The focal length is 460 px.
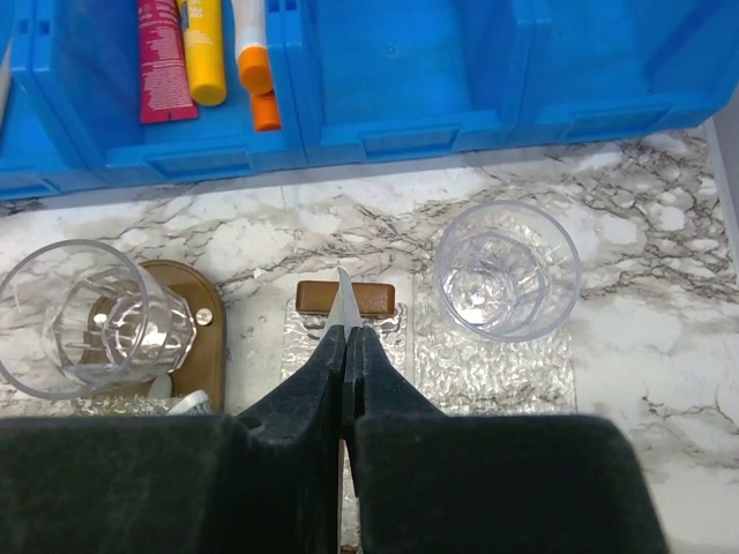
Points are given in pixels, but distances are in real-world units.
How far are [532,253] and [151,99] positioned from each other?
1.088ft

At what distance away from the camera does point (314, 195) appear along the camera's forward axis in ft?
1.208

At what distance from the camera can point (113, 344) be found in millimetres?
312

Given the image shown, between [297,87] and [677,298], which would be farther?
[677,298]

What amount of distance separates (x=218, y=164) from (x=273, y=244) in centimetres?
7.1

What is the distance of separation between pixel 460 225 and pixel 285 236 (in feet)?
0.449

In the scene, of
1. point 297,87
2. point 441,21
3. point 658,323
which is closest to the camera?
point 297,87

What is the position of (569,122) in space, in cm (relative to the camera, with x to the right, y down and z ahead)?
(14.1, -11.1, 32.2)

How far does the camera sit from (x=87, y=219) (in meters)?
0.366

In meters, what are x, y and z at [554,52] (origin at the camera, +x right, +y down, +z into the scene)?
(0.160, -0.198, 0.393)

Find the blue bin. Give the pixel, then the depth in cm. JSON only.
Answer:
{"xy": [404, 69], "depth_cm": 38.9}

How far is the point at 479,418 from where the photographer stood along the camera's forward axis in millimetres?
35

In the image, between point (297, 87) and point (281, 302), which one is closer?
point (297, 87)

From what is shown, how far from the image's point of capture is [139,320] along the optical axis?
317 millimetres

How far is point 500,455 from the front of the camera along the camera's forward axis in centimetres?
3.3

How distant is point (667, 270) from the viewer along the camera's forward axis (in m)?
0.351

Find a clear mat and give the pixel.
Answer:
(497, 364)

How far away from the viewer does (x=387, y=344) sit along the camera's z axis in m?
0.341

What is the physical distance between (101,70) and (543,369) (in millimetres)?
388
